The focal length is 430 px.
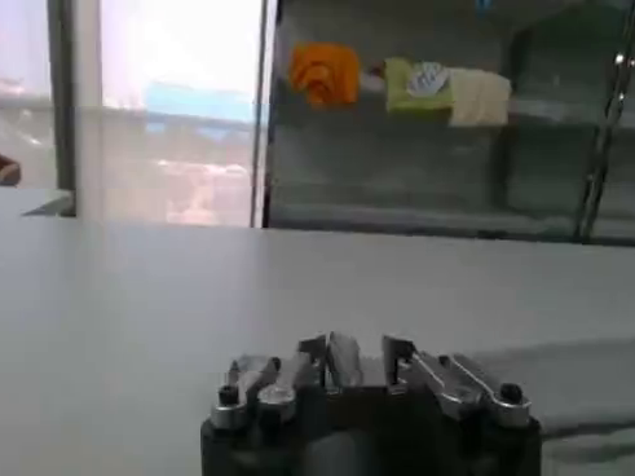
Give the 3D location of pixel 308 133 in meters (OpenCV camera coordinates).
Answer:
(-0.030, -0.363, 1.491)

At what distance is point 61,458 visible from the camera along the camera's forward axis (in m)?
0.186

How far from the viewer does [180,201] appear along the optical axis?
1.696 m

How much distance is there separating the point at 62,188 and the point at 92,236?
131.9 cm

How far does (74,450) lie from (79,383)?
0.053 meters

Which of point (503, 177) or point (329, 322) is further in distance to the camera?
point (503, 177)

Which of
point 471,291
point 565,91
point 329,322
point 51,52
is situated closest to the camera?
point 329,322

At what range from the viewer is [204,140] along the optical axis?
5.412ft

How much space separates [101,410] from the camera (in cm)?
21.7

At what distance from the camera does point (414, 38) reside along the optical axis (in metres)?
1.514

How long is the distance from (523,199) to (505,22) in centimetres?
65.5

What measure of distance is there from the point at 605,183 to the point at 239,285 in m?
1.958

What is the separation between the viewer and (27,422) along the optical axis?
0.670 feet

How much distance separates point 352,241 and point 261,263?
0.600 feet

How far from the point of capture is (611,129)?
1.200 metres

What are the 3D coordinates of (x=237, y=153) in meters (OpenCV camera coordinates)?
(-0.312, -0.331, 1.674)

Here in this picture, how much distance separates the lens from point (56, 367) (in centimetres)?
24.8

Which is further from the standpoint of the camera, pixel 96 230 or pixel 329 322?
pixel 96 230

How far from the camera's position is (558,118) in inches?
51.20

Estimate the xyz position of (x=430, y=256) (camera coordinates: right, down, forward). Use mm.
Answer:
(155, 26, 582)

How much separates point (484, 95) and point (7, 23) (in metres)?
1.588

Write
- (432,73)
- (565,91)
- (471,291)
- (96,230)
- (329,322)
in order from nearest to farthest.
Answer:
1. (329,322)
2. (471,291)
3. (96,230)
4. (432,73)
5. (565,91)

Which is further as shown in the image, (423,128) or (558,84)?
(423,128)
